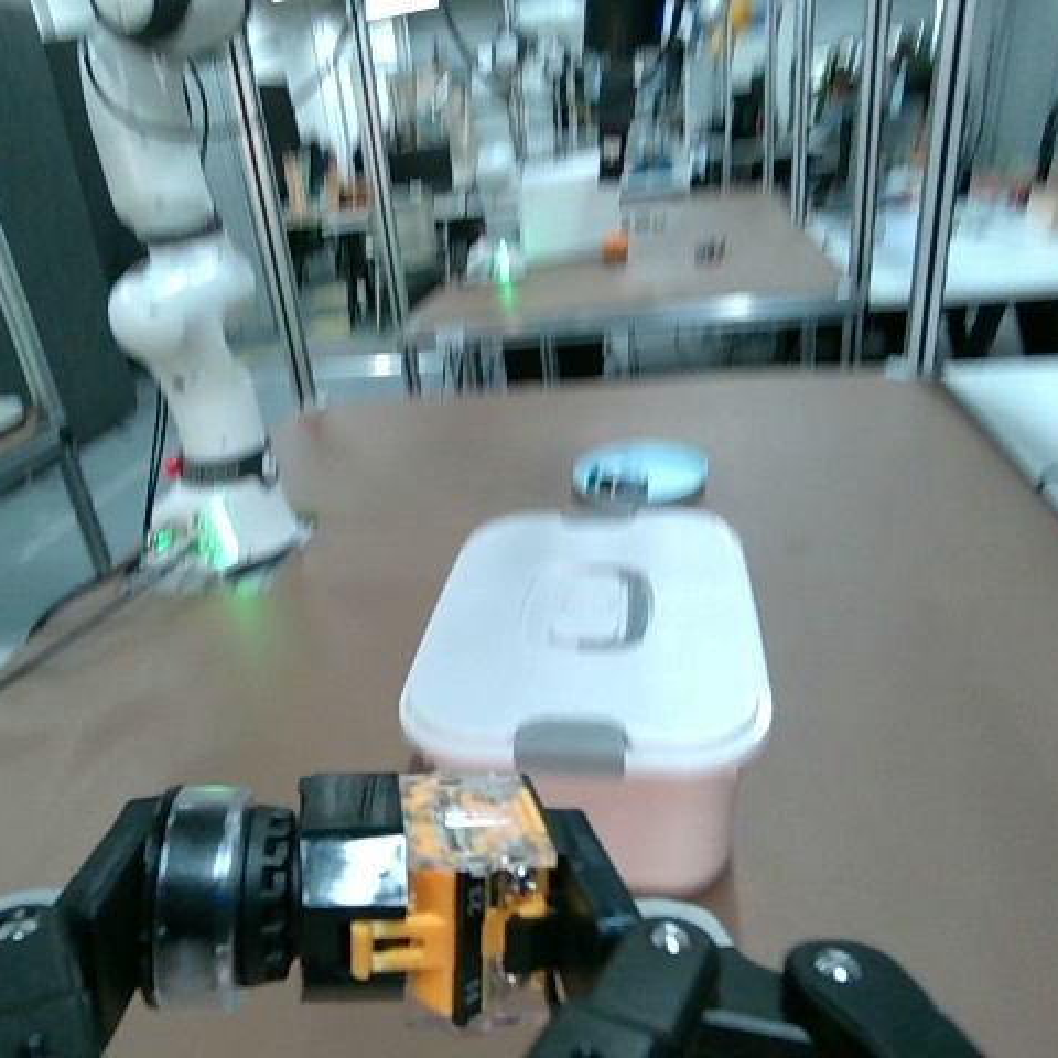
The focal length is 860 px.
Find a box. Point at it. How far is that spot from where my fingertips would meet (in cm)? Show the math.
Where the fingertips would meet: at (366, 843), depth ≈ 16.4 cm
Box: at (589, 662), depth ≈ 58.3 cm
Ahead = object depth − fingertip depth = 58.3 − 16.4 = 41.9 cm
Right of the fingertips ≈ 12.5 cm
Down from the fingertips ≈ 2.9 cm
Straight-line distance = √(ahead² + right² + down²) = √(41.9² + 12.5² + 2.9²) = 43.8 cm
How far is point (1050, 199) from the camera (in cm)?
241.4
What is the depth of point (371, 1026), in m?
0.528
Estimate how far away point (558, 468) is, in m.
1.302
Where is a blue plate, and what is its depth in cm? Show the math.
Position in the image: (640, 472)
Edge pixels: (574, 474), (706, 474)
Size in the image = 706 − 574 = 132 px
True size ≈ 18.1 cm
Depth = focal length × true size / size in the image = 860 × 18.1 / 132 = 117.9 cm
